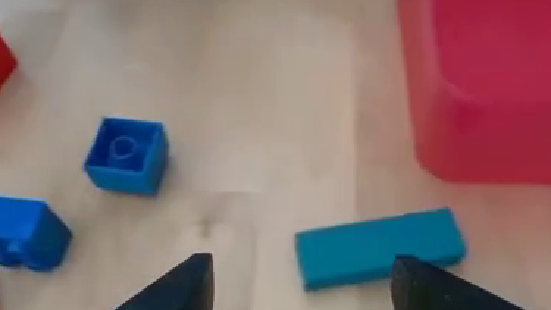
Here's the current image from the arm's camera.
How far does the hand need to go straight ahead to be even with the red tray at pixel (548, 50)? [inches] I'd say 7.7 inches.
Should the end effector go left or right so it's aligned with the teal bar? The teal bar? right.
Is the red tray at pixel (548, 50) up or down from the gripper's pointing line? You'd move up.
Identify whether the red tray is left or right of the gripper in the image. Hmm, right.
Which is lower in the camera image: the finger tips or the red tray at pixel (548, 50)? The finger tips are lower in the camera image.
